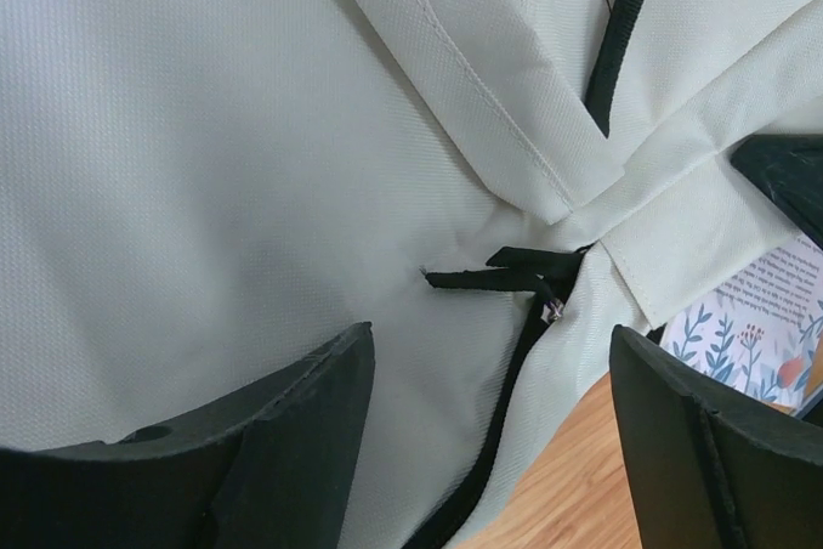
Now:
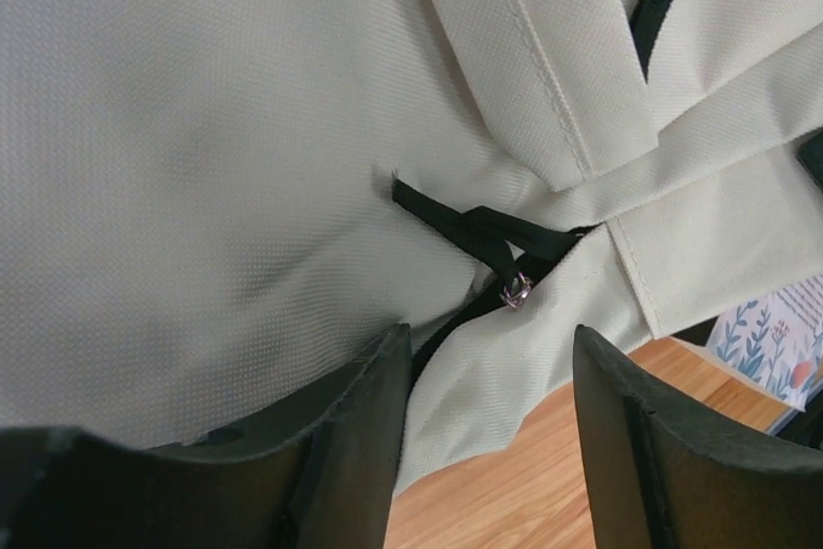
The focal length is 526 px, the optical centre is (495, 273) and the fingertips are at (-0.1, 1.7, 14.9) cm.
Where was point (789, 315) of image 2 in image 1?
[760, 317]
